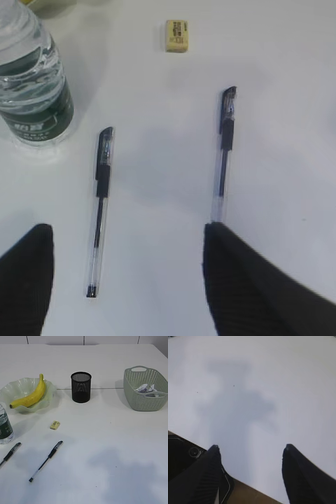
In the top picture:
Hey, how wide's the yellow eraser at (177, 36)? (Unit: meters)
0.024 m.
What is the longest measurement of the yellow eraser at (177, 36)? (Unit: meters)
0.035 m.
